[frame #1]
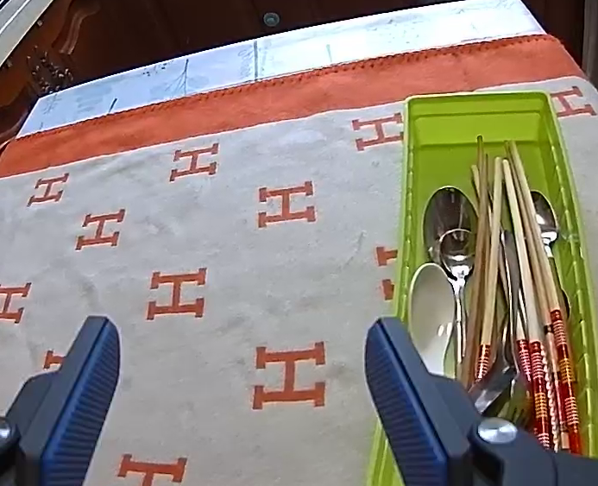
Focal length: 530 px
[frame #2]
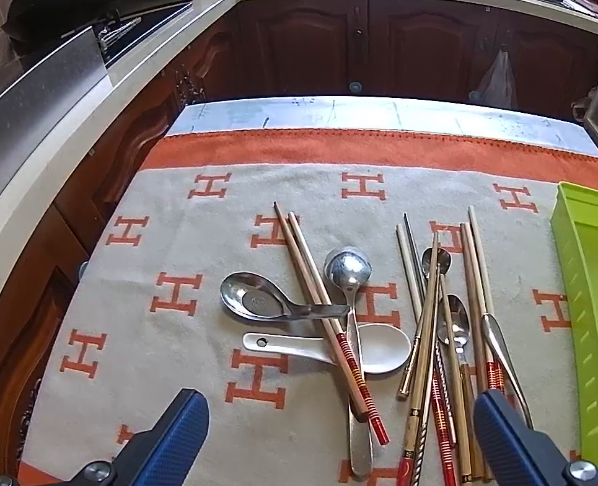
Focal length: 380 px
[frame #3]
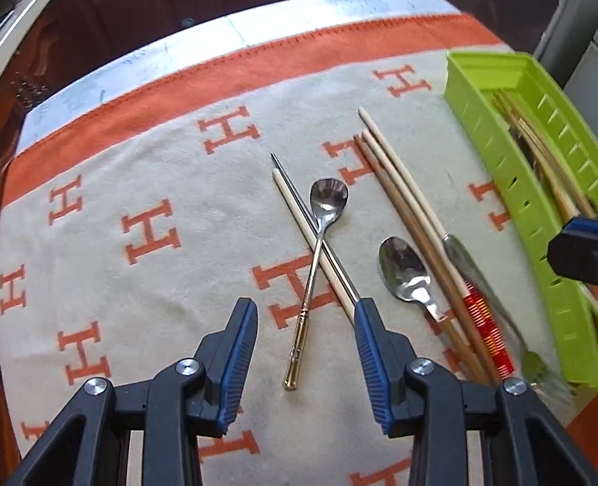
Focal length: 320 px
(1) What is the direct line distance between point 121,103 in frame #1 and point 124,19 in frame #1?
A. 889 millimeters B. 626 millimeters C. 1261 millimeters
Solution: B
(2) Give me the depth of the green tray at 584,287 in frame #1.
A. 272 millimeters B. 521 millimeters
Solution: A
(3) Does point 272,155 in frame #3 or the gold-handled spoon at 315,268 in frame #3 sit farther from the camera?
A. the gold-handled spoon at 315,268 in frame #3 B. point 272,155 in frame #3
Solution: B
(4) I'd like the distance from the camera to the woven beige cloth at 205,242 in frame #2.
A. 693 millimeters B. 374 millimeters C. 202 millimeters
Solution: B
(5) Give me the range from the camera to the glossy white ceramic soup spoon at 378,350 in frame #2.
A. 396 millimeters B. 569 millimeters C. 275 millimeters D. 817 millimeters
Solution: C
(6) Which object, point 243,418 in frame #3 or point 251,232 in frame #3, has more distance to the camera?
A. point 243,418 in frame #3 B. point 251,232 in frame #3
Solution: B
